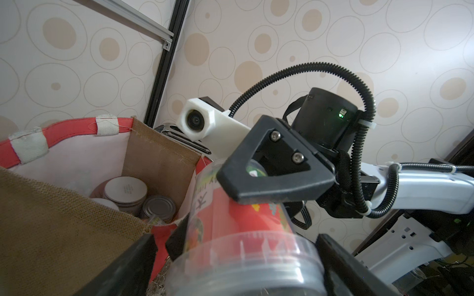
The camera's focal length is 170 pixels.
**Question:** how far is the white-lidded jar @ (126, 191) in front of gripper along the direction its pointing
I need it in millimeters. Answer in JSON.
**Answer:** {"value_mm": 227}

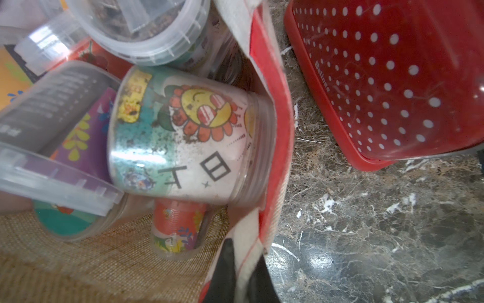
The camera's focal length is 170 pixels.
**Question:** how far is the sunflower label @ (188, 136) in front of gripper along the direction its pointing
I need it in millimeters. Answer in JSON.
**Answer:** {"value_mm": 19}

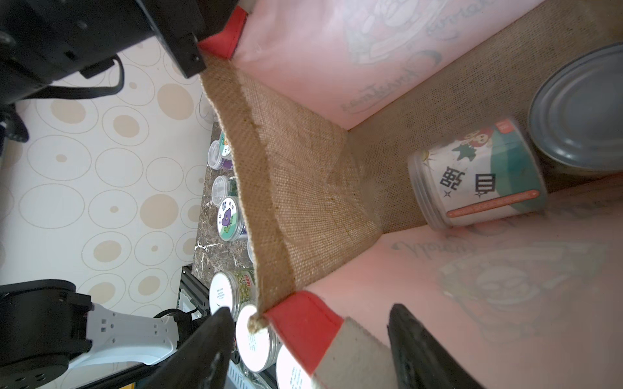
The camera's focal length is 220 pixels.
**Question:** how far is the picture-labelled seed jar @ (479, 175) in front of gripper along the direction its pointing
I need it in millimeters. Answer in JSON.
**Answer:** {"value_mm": 107}

